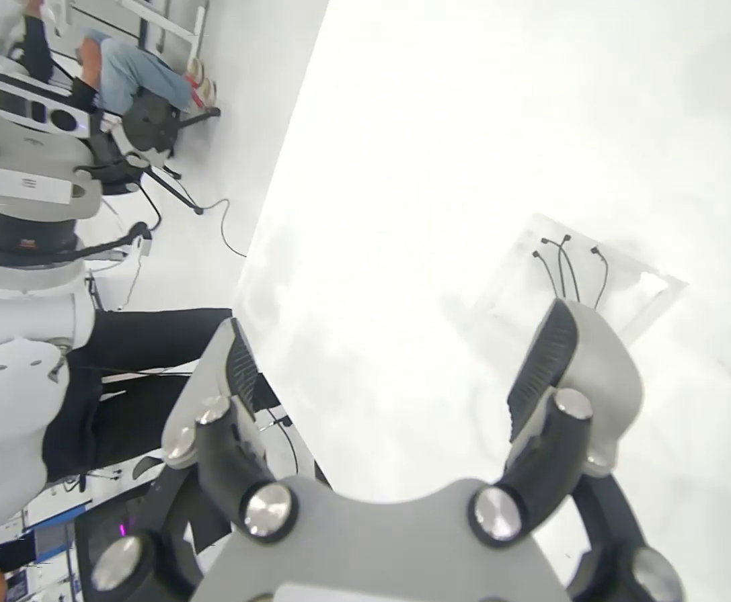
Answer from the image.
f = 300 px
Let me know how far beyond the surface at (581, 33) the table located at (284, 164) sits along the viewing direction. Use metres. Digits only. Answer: 0.233
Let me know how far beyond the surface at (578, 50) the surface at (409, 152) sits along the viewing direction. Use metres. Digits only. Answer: 0.098
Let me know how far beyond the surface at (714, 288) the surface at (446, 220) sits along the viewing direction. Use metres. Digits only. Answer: 0.113
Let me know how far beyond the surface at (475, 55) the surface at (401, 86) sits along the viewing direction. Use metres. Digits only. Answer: 0.050
